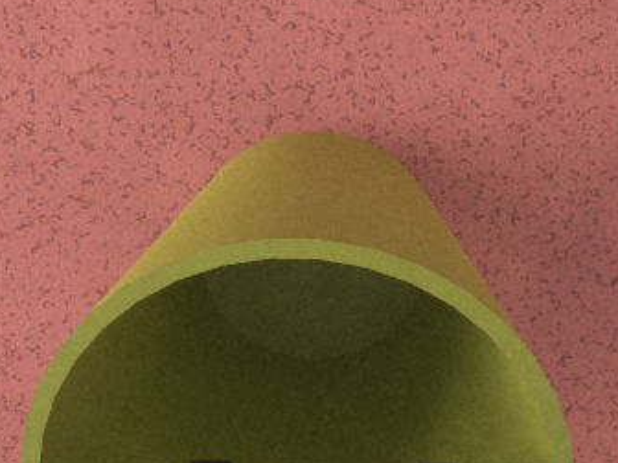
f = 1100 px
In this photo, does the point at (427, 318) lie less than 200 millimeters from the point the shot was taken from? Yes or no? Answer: no
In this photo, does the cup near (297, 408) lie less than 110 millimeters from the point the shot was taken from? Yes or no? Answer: no
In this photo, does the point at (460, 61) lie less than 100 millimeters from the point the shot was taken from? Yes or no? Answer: no
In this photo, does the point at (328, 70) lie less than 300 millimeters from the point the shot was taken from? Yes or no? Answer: yes
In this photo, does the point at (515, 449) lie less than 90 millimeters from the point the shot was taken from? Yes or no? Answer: no
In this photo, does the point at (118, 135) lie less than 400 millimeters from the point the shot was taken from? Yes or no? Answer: yes
